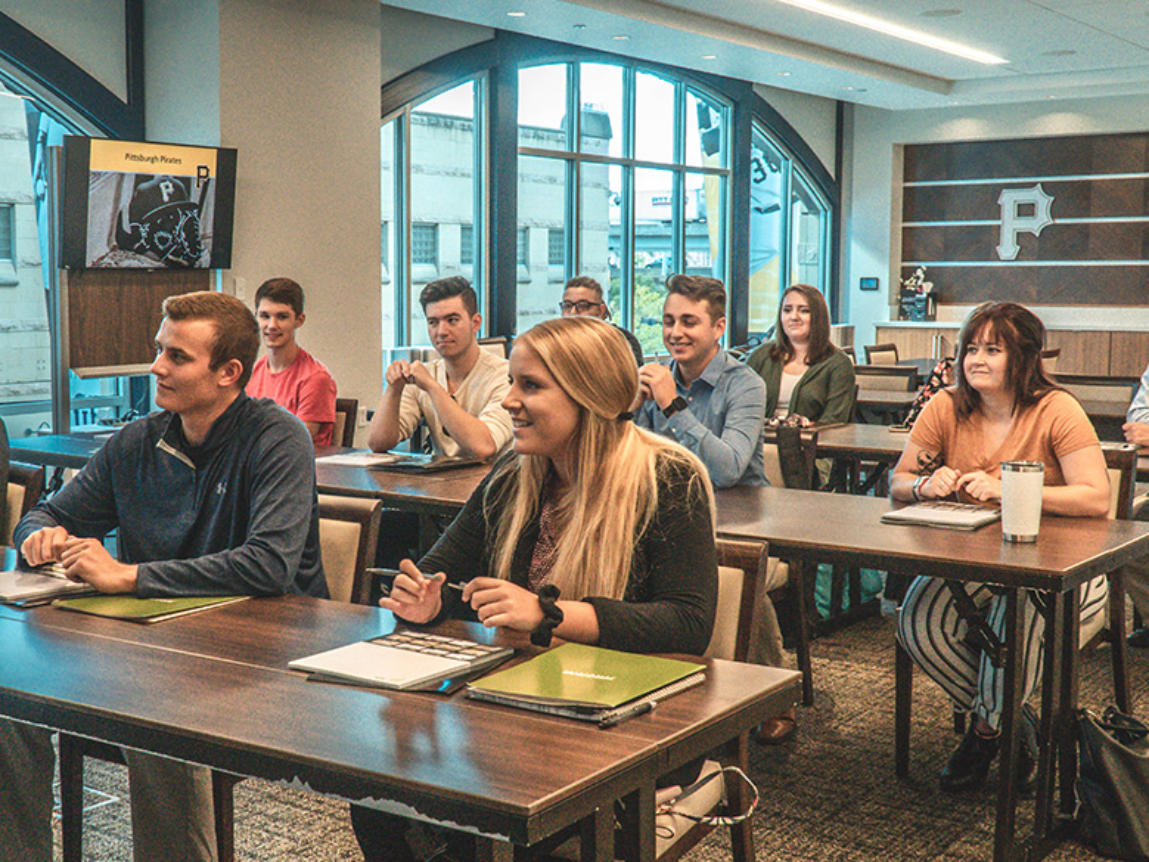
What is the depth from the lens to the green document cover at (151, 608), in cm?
249.8
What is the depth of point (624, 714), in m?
1.82
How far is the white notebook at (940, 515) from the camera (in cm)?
340.0
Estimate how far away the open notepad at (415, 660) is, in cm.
207.2
